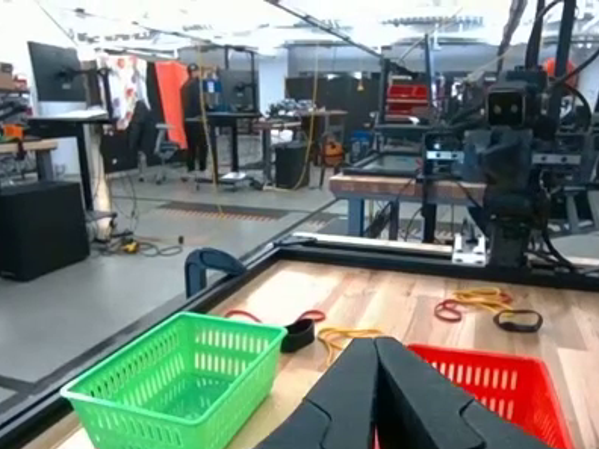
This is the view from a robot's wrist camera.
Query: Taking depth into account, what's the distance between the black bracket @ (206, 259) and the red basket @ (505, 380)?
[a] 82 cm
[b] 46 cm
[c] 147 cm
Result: [b]
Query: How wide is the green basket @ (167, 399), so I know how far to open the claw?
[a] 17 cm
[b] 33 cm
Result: [a]
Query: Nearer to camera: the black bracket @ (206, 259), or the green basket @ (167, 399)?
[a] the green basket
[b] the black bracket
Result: [a]
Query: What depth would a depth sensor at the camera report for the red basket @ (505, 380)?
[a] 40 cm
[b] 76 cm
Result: [a]
